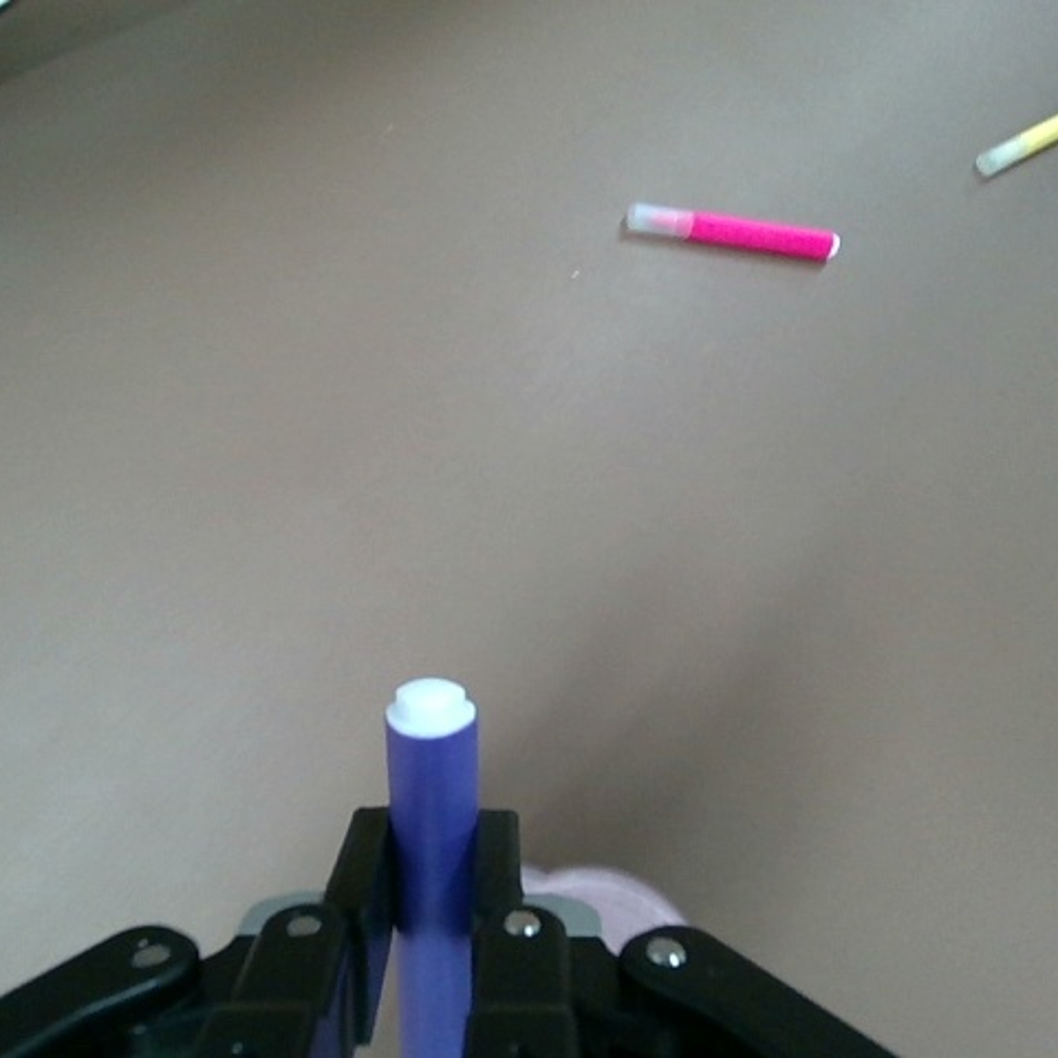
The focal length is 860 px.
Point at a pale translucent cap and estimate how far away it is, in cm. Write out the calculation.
Location: (430, 706)
Edge pixels: (389, 708), (474, 708)
Apparent size = 474 - 389 = 85 px
Actual size ~ 1.4 cm
Depth = focal length * actual size / apparent size = 860 * 1.4 / 85 = 14.2 cm
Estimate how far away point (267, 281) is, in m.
0.422
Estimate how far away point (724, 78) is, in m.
0.537
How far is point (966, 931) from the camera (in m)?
0.406
